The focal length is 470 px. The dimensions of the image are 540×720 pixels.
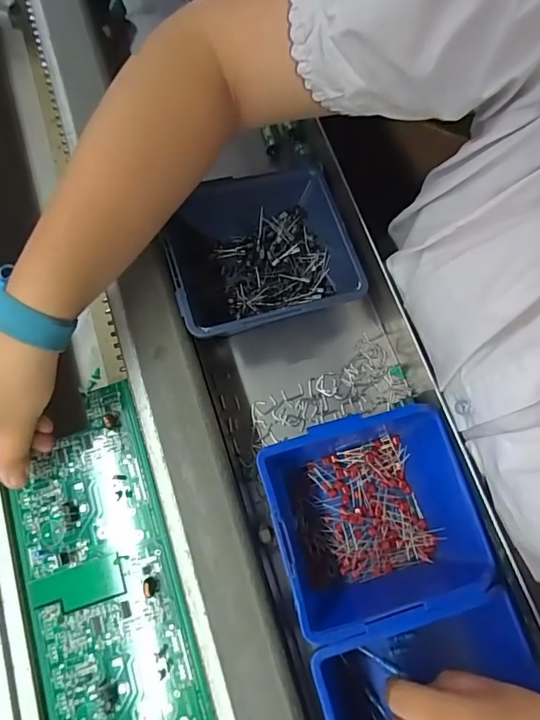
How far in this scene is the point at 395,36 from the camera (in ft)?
0.73

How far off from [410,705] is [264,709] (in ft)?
0.27

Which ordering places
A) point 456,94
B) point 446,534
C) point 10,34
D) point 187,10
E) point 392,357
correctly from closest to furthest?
point 456,94 → point 187,10 → point 446,534 → point 392,357 → point 10,34

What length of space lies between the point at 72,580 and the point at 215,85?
31.9cm

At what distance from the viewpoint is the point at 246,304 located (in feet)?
1.27

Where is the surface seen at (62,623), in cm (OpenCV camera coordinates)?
(-13.1, 16.6, 29.7)

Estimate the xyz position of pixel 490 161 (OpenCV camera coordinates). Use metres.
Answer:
(0.115, -0.104, 0.247)

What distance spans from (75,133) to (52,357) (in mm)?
220

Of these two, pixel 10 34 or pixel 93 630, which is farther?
pixel 10 34

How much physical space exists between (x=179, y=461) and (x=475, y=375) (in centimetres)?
19.3

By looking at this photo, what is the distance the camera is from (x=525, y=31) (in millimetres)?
196

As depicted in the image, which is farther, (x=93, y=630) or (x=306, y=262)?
(x=306, y=262)

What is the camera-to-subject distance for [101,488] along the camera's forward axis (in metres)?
0.32

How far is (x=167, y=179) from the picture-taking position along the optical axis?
0.30 meters

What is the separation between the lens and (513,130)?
0.746ft

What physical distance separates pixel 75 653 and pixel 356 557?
0.19 m

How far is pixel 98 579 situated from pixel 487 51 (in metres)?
0.36

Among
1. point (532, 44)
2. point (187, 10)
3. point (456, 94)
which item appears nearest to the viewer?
point (532, 44)

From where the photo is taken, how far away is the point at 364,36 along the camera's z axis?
0.23 m

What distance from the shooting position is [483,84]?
0.727 ft

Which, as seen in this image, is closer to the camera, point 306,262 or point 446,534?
point 446,534

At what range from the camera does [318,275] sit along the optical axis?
39.0 centimetres

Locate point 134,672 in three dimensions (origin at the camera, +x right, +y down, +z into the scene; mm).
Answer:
(-83, 192, 289)
